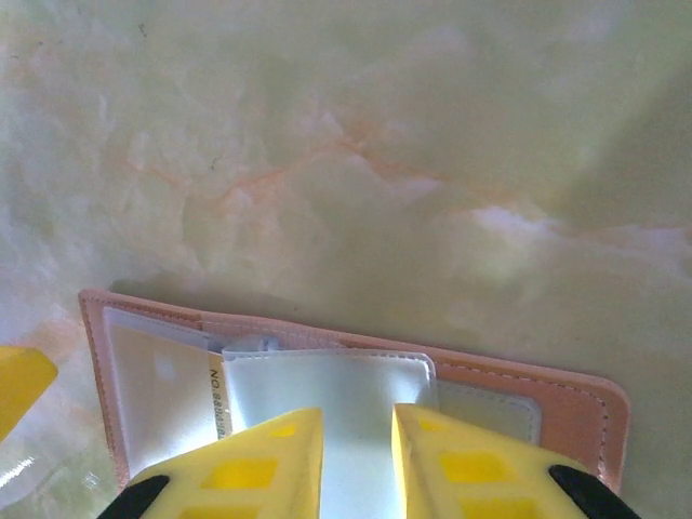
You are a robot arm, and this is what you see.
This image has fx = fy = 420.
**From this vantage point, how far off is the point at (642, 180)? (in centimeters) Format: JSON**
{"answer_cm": 6.9}

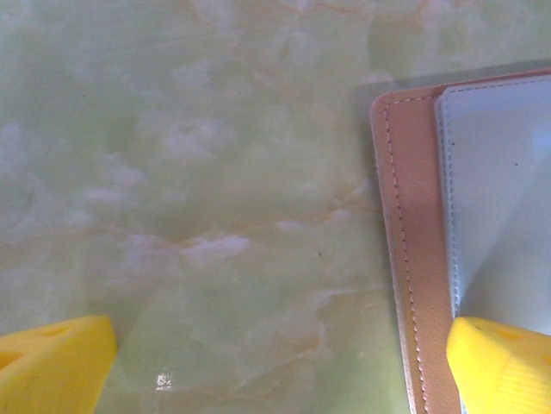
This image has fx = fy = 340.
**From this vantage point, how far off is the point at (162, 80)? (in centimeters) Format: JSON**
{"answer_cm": 9.4}

